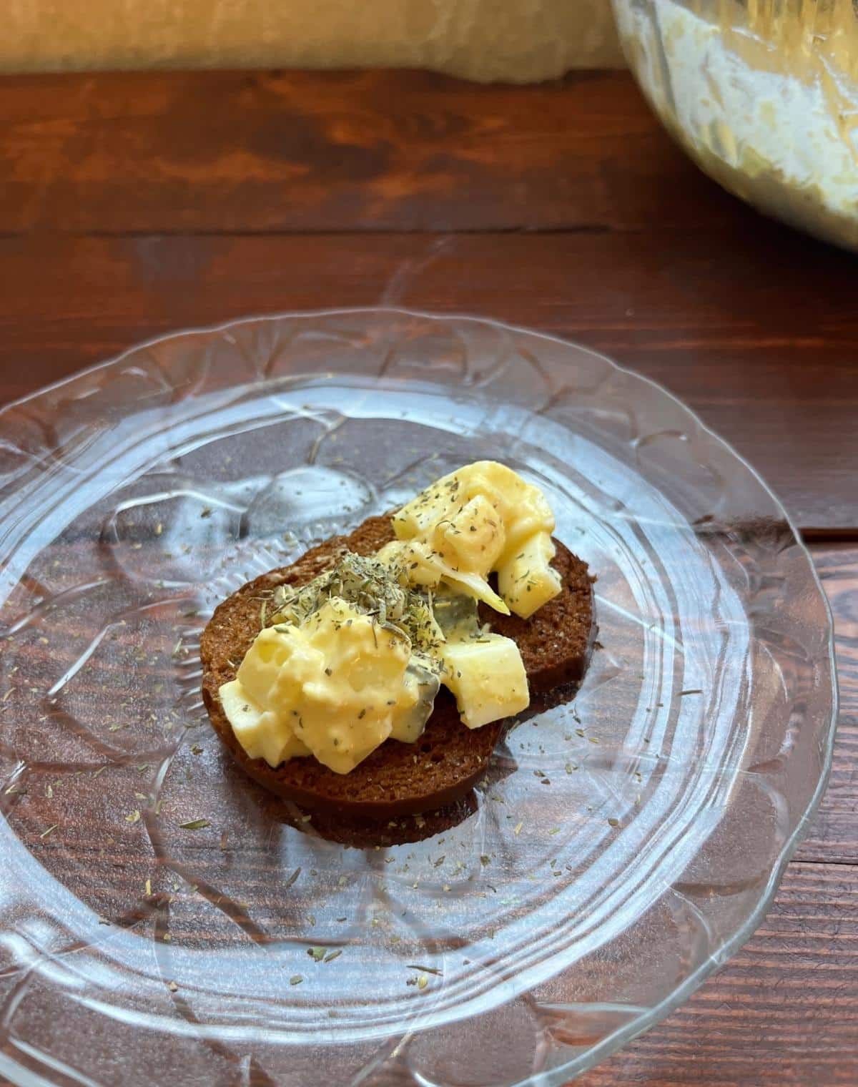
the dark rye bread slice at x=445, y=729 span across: 2.9 in.
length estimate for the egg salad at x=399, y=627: 3.7 in.
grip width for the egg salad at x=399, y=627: 2.1 in.
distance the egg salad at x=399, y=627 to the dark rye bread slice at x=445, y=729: 1.2 in.
